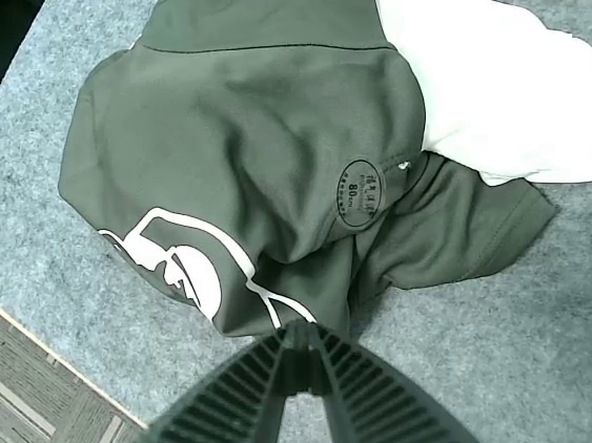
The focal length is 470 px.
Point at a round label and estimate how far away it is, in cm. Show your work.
Pixel: (359, 196)
Edge pixels: (360, 161), (360, 226)
Apparent size = 226 − 161 = 65 px
Actual size ≈ 3.2 cm
Depth = focal length × actual size ÷ apparent size = 470 × 3.2 ÷ 65 = 23.1 cm
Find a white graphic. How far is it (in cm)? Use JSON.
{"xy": [190, 270], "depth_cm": 22.4}
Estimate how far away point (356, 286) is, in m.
0.259
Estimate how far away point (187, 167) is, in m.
0.218
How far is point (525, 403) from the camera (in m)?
0.250
